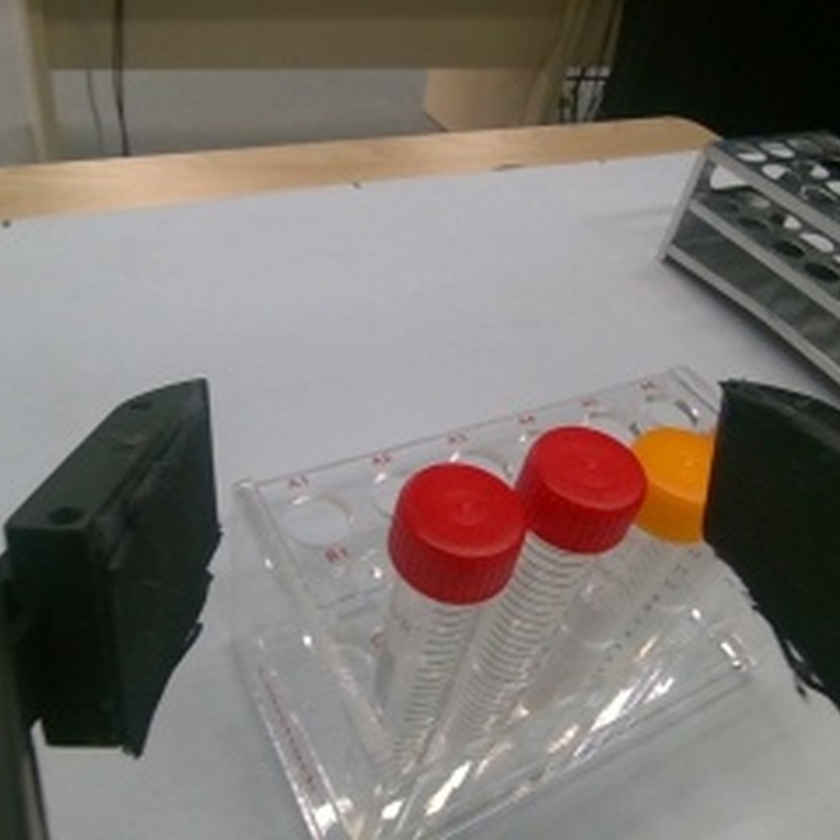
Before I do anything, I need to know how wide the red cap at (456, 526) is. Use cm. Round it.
About 2cm, judging by the image.
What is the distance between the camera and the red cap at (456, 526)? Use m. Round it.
Looks like 0.12m.
